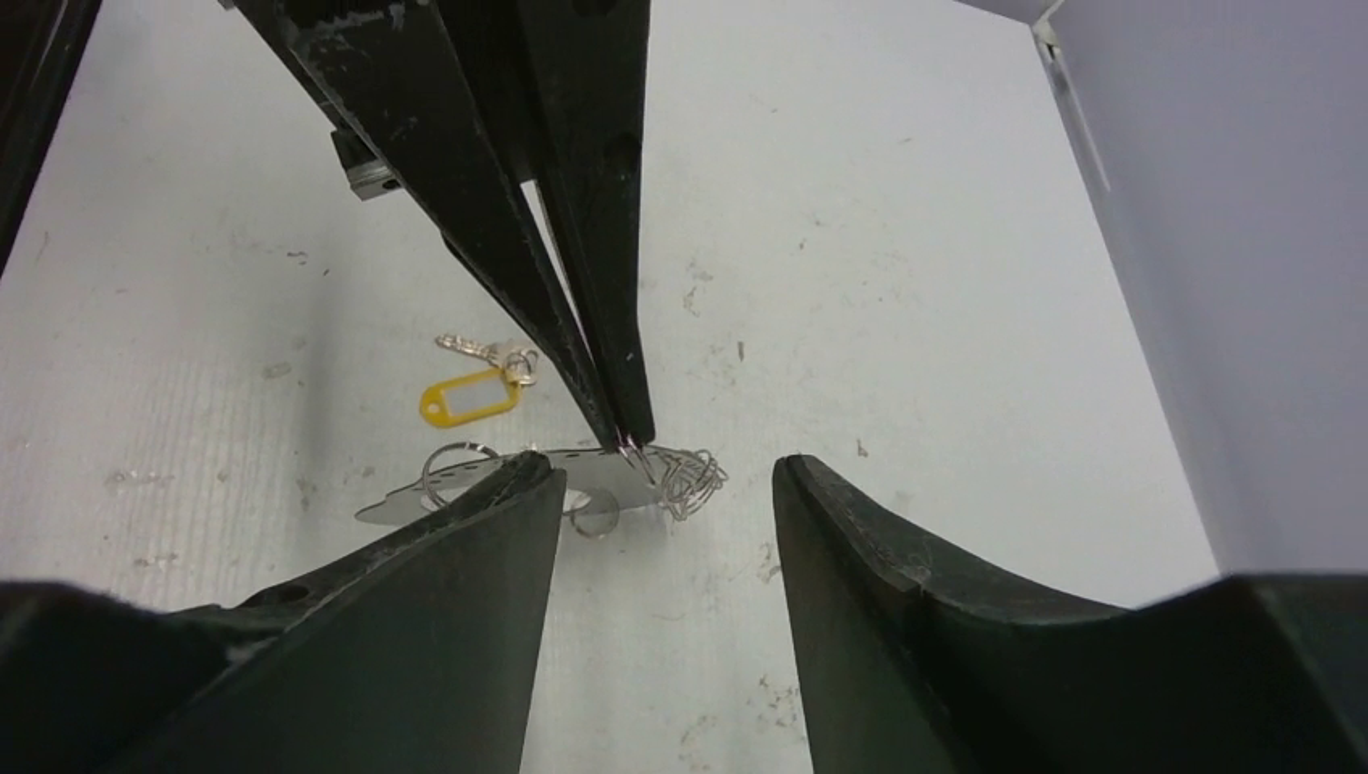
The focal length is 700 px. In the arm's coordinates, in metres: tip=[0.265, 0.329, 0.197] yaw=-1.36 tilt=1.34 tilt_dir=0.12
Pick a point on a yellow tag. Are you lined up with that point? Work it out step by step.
Yellow tag: at (476, 395)
Spot straight below the gripper: (520, 603)
Error right in the picture ≈ -0.030 m
Error up in the picture ≈ 0.097 m
Picture right, in the arm's axes = (cos(yaw), sin(yaw)) = (cos(-1.36), sin(-1.36)) = (0.209, -0.978)
Picture up, in the arm's axes = (-sin(yaw), cos(yaw)) = (0.978, 0.209)
Move = error right × picture right + error up × picture up = -0.030 × (0.209, -0.978) + 0.097 × (0.978, 0.209) = (0.089, 0.050) m
Target = tip + move = (0.265, 0.329) + (0.089, 0.050) = (0.354, 0.379) m
Distance to move = √(0.089² + 0.050²) = 0.102 m
Lined up (within 0.02 m)? 0.102 ≥ 0.02, so no
